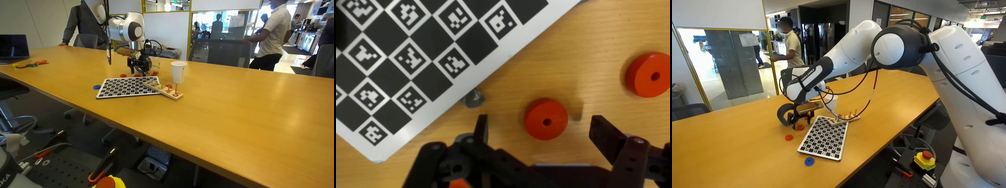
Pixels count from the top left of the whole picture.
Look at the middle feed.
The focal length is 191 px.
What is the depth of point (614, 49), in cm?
15.3
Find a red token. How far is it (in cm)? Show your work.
Position in the image: (545, 117)
Edges: (523, 119), (568, 119)
Size in the image = 568 − 523 = 45 px
Physical size ≈ 3.7 cm
Depth = focal length × physical size ÷ size in the image = 191 × 3.7 ÷ 45 = 15.7 cm
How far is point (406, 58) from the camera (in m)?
0.125
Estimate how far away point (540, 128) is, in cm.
16.1
